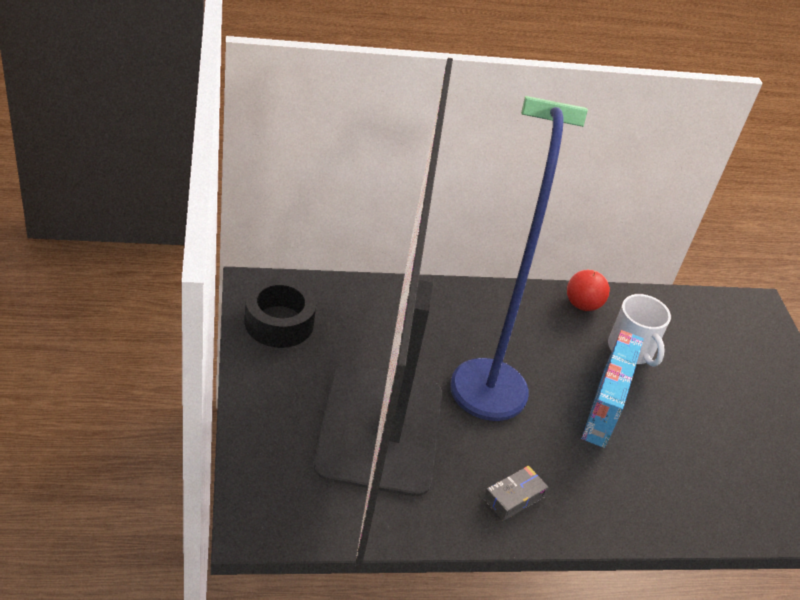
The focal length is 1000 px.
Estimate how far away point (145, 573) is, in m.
2.126
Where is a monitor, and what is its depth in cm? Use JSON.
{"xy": [367, 385], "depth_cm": 153.2}
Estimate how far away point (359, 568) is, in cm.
120.2
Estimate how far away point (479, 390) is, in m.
1.547
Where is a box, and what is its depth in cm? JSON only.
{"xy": [613, 389], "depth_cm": 148.4}
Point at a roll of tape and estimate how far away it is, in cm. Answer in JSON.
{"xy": [280, 327], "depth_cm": 154.5}
